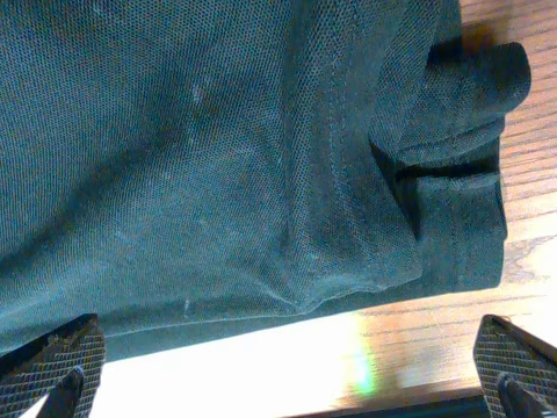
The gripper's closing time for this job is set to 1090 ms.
**Question:** distance camera the surface at column 62, row 60
(in cm) Return JSON.
**Answer:** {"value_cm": 11.5}

**Question:** So how far away from us is the fabric at column 152, row 151 in this picture (cm)? Return JSON.
**Answer:** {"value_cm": 13.5}

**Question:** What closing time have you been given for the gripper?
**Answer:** The gripper's closing time is set to 1090 ms.

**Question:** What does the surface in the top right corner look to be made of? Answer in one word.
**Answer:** Wood

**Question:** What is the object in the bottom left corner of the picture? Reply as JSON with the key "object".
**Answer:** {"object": "gripper finger"}

**Question:** From where this photo was taken, how far away is the surface at column 361, row 122 (cm)? Return JSON.
**Answer:** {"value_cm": 12.6}

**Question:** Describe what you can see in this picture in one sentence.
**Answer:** A dark teal piece of cloth lies folded and rumpled on a light wooden surface, with the dark tips of a gripper showing at the bottom corners.

**Question:** Please tell me the depth of the surface at column 407, row 290 as seen from the camera. (in cm) Return JSON.
**Answer:** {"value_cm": 18.3}

